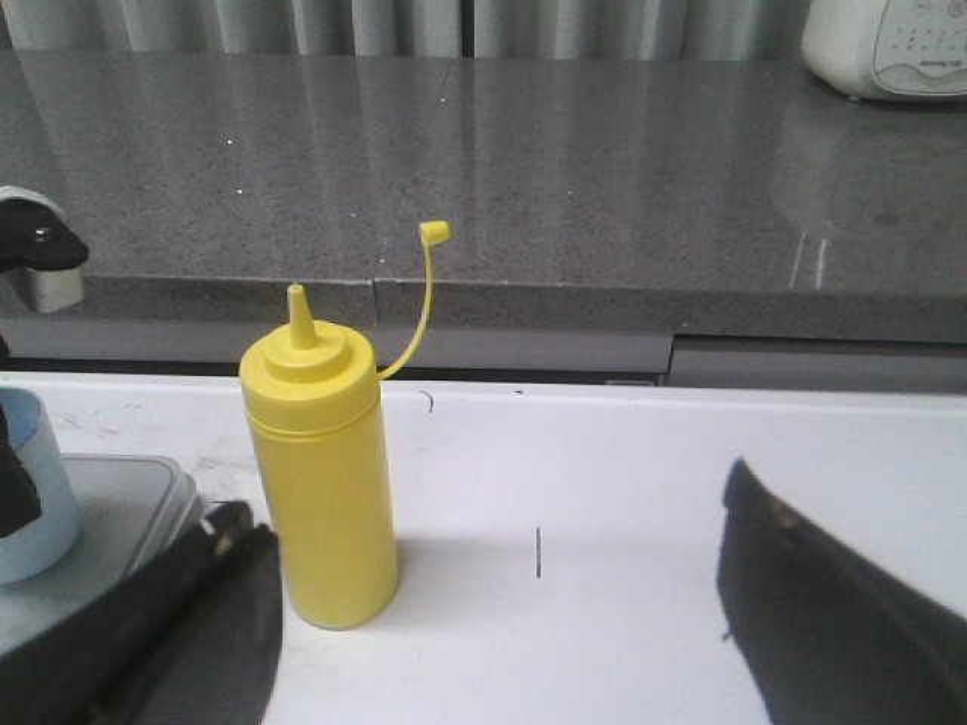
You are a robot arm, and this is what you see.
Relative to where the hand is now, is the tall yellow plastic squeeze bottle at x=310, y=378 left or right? left
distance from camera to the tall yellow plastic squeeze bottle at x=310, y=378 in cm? About 32.3 cm.
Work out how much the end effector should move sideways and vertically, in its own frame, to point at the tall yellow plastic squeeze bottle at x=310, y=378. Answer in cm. 7.8 cm to the left and 5.6 cm down.
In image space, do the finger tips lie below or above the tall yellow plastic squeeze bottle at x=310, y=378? Below.
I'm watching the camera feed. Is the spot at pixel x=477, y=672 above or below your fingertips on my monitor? Below.
